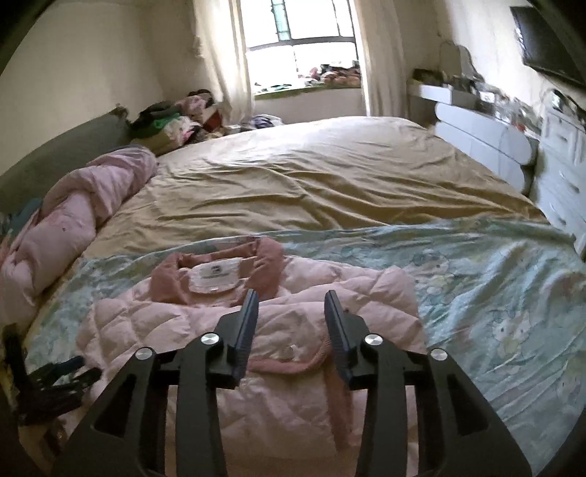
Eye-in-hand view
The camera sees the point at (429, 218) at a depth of 384mm.
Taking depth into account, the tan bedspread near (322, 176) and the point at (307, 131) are 634mm apart.
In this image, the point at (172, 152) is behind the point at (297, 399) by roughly 1314mm.
